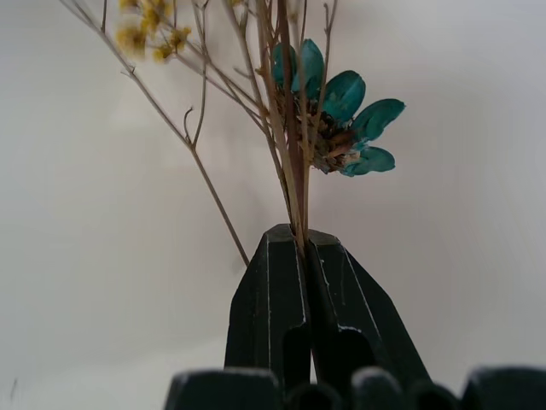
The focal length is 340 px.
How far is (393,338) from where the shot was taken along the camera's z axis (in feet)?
0.204

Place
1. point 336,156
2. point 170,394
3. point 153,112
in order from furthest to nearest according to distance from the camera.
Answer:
1. point 153,112
2. point 336,156
3. point 170,394

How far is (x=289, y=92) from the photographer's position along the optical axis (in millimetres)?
95

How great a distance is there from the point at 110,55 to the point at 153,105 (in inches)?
1.28

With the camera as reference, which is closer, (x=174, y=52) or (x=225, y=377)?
(x=225, y=377)

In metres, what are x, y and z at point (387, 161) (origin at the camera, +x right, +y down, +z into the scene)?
(0.041, -0.015, 0.116)

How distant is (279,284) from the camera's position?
2.67 inches

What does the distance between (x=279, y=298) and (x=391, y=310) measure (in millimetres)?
22

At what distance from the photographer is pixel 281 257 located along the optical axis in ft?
0.245

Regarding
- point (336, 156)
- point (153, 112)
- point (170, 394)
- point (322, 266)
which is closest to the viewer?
point (170, 394)

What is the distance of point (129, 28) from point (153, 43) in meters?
0.014

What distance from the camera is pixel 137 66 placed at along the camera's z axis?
15.1 cm

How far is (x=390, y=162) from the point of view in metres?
0.118

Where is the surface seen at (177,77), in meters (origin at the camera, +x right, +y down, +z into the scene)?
(-0.041, -0.057, 0.150)

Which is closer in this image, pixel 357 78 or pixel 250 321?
pixel 250 321

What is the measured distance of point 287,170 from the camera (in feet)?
0.298

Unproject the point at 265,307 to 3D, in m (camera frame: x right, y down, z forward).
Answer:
(-0.001, 0.019, 0.063)

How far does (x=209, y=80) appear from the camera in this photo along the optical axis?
14.9 centimetres

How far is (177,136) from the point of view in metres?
0.145

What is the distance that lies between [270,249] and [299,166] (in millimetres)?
27

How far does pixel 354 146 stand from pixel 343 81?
0.020m
